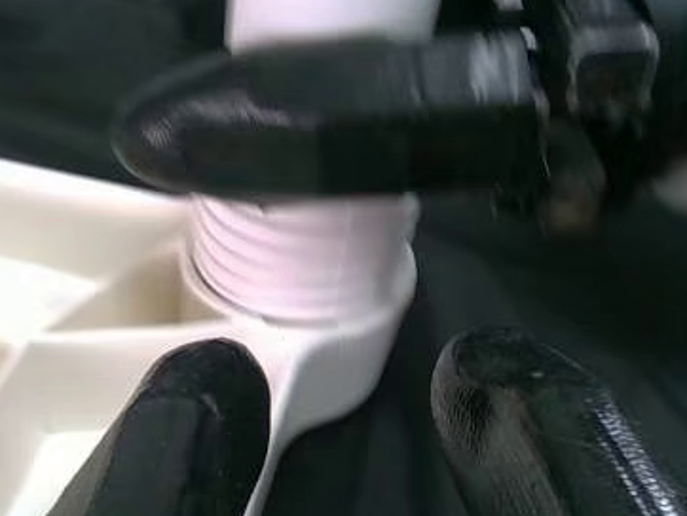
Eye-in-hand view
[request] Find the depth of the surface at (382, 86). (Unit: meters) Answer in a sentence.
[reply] The depth is 0.127 metres.
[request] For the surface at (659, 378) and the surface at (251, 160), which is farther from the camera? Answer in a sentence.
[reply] The surface at (659, 378) is the farther one.
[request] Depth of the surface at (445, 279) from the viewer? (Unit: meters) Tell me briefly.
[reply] Depth: 0.238 metres.
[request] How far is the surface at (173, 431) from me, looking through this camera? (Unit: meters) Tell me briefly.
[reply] Maybe 0.070 metres.
